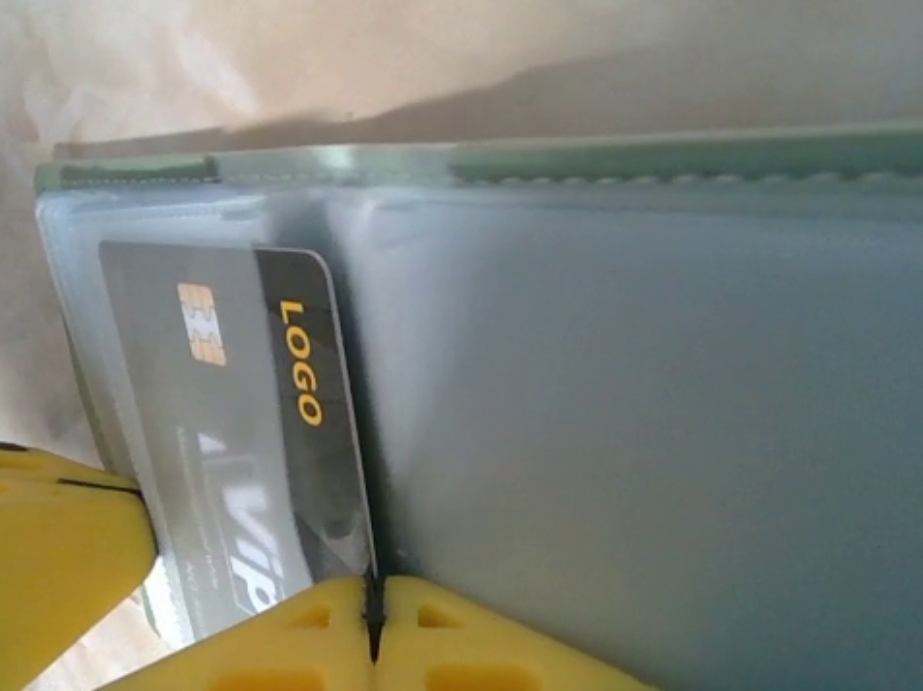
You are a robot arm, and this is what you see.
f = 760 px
The in-plane displacement between the gripper axis and the card @ (238, 420) amounts to 19 millimetres to the left and 16 millimetres up.
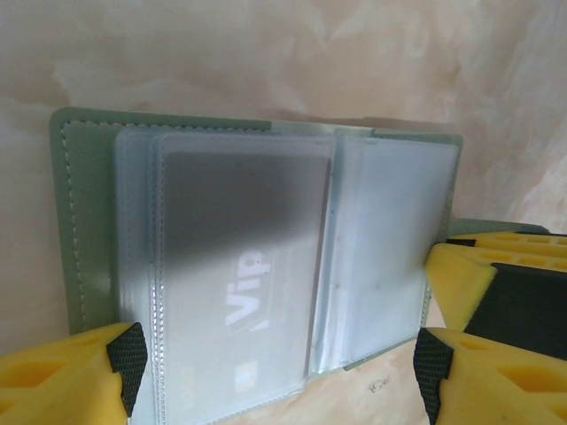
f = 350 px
The in-plane displacement between the gripper axis and the card @ (239, 283) amounts to 13 millimetres to the left and 3 millimetres up.
